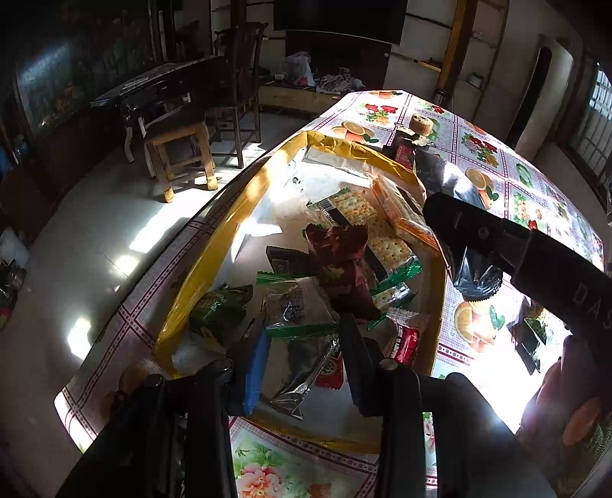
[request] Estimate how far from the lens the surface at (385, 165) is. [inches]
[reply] Looks like 10.8 inches.
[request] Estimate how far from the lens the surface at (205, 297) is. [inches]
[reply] Looks like 6.4 inches.
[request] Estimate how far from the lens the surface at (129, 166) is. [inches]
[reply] Looks like 61.0 inches.
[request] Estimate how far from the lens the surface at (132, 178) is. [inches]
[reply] Looks like 57.1 inches.
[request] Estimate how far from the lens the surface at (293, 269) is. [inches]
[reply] Looks like 6.6 inches.
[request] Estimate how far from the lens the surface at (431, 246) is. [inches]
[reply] Looks like 7.4 inches.
